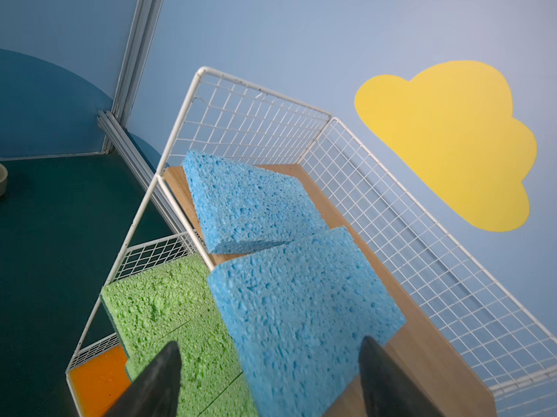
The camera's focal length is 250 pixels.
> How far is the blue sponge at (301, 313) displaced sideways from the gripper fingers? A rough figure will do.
Right: 2 centimetres.
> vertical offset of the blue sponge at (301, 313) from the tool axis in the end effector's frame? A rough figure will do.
Down: 2 centimetres.
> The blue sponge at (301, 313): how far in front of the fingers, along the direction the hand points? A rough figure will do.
Approx. 4 centimetres.
